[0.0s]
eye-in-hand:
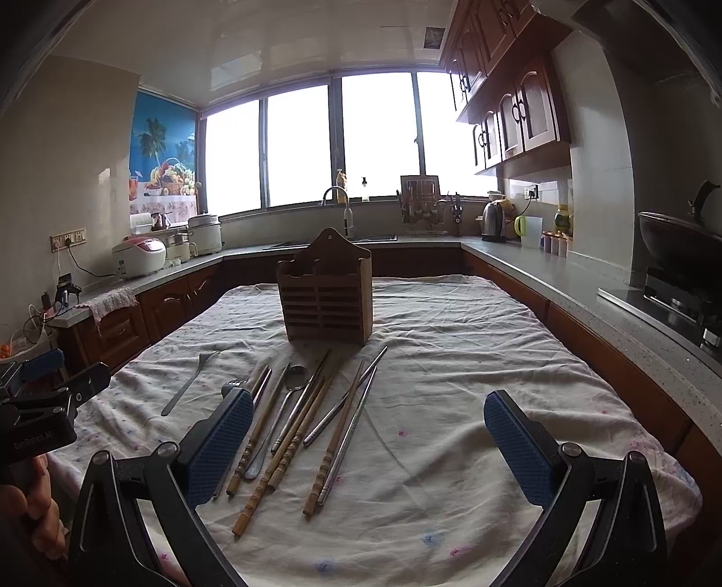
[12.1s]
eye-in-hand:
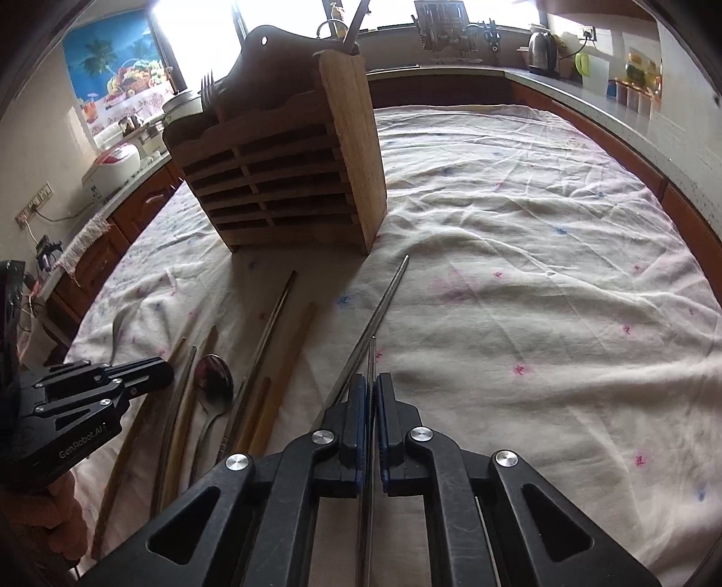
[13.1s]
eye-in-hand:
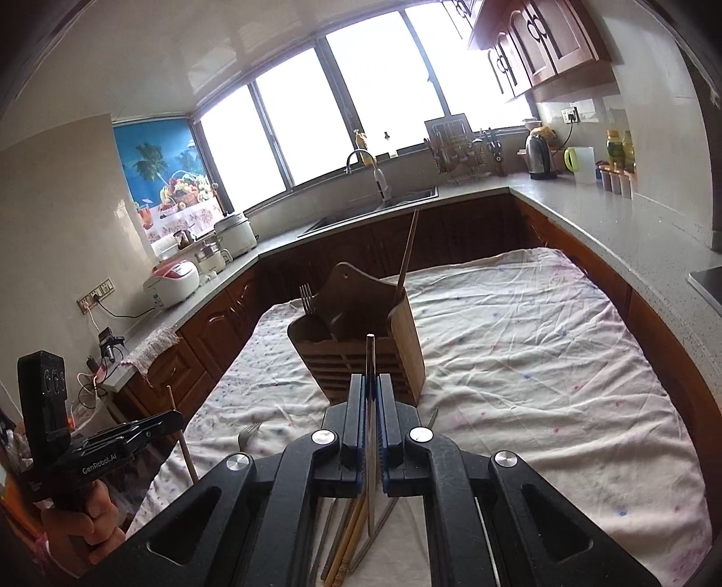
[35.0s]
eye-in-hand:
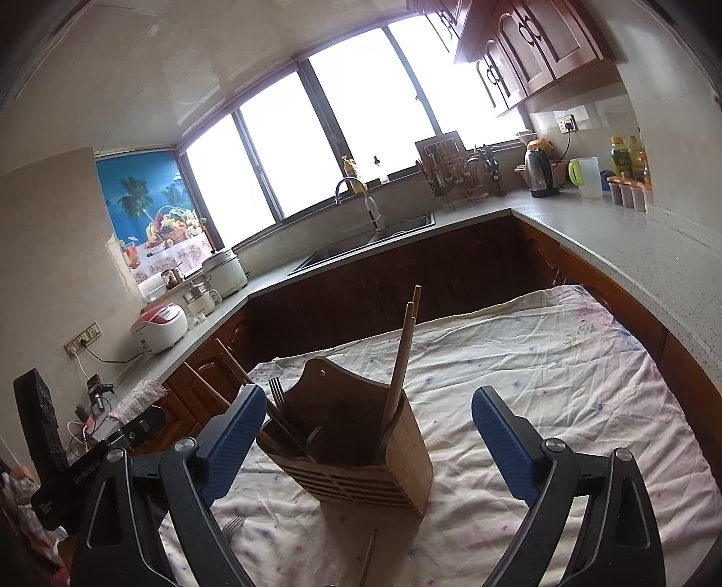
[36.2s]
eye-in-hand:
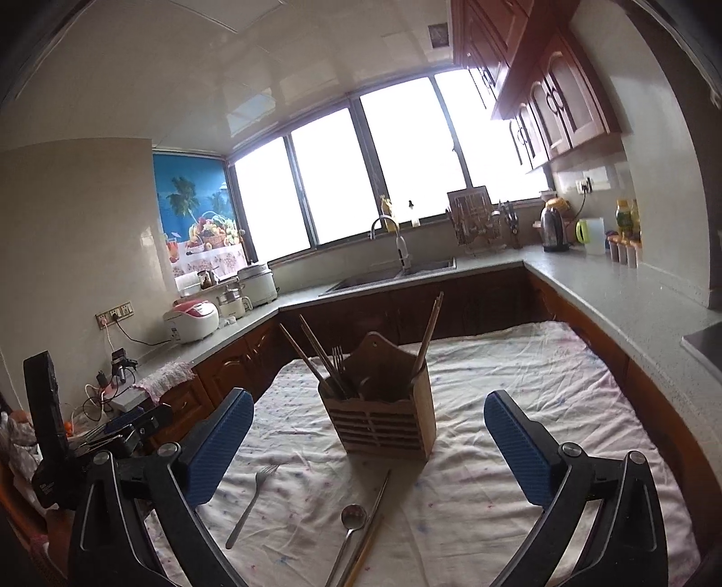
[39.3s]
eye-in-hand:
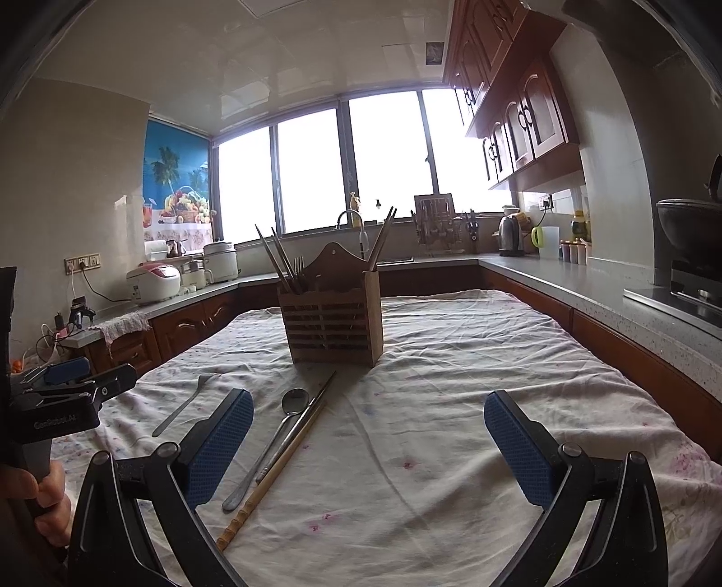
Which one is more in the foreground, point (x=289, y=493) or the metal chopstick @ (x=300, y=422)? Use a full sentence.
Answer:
Between point (x=289, y=493) and the metal chopstick @ (x=300, y=422), the one closer to the camera is point (x=289, y=493).
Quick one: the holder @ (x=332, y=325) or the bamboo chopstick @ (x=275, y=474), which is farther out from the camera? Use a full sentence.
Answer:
Between the bamboo chopstick @ (x=275, y=474) and the holder @ (x=332, y=325), the more distant from the lens is the holder.
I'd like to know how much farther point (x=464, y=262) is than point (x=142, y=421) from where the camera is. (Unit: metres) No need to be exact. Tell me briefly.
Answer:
The range offset of point (x=464, y=262) beyond point (x=142, y=421) is 1.10 meters.
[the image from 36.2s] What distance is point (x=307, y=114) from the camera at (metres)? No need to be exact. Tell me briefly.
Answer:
The camera depth at point (x=307, y=114) is 1.92 meters.
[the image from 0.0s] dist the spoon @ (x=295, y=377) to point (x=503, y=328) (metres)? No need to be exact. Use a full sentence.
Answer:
The actual distance between the spoon @ (x=295, y=377) and point (x=503, y=328) is close to 0.37 meters.
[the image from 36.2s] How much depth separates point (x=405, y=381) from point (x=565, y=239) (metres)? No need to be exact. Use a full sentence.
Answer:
Measured from the camera, point (x=565, y=239) sits behind point (x=405, y=381) by 0.71 meters.
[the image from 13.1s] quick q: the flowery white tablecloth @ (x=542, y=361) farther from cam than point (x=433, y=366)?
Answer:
no
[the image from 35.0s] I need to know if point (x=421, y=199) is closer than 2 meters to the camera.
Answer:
yes
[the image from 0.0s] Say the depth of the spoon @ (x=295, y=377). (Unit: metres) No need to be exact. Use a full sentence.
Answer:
The spoon @ (x=295, y=377) has a depth from the camera of 0.34 meters.
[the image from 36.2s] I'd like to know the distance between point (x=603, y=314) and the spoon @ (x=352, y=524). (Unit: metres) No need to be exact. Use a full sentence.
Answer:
The segment joining point (x=603, y=314) and the spoon @ (x=352, y=524) has a length of 0.65 meters.
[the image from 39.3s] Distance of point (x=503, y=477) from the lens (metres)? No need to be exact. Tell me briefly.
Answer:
In camera coordinates, point (x=503, y=477) has a depth of 0.16 meters.
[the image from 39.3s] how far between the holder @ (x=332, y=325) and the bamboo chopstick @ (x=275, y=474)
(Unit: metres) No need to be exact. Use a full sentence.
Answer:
Between the holder @ (x=332, y=325) and the bamboo chopstick @ (x=275, y=474), the distance is 0.24 meters.
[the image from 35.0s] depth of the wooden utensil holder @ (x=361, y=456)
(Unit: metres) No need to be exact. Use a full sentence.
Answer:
The range from the camera to the wooden utensil holder @ (x=361, y=456) is 0.22 meters.
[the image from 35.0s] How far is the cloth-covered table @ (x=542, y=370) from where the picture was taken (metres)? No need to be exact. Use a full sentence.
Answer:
The camera is separated from the cloth-covered table @ (x=542, y=370) by 0.34 meters.
